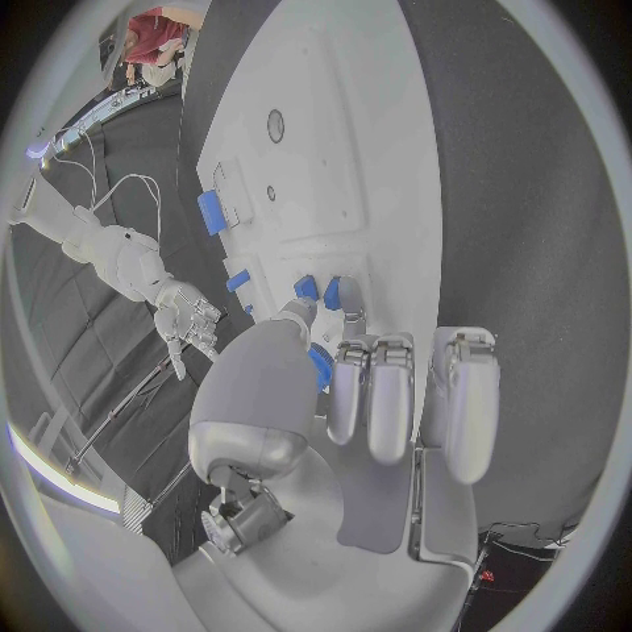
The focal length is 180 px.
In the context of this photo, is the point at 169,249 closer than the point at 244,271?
No

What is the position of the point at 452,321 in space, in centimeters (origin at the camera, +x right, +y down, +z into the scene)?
(9.4, 0.3, 10.5)

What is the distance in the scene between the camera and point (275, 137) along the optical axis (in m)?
0.121

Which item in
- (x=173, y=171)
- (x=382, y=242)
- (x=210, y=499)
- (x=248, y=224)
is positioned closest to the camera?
(x=382, y=242)

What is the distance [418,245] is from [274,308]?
0.718ft

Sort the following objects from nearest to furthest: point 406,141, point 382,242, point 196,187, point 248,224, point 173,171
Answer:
point 406,141 → point 382,242 → point 248,224 → point 196,187 → point 173,171

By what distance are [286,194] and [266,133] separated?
0.050 metres

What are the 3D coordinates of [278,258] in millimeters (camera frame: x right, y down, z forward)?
(-47, -55, 204)

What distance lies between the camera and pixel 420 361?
13.5 centimetres

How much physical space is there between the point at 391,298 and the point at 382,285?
0.011 meters

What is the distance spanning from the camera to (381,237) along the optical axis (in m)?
0.115

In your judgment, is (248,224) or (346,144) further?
(248,224)

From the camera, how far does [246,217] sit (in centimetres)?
20.5

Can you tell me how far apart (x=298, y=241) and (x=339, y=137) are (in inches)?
3.64

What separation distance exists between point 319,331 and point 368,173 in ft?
0.495

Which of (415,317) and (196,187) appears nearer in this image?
(415,317)

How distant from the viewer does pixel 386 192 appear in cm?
9.8

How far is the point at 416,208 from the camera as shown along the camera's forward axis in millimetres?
90

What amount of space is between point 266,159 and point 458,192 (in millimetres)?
156

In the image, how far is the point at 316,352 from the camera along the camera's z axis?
0.229 meters

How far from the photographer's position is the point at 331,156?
0.339 ft

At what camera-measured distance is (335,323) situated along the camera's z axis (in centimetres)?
18.8

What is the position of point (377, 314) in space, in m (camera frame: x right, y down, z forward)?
(0.050, -0.002, 0.147)
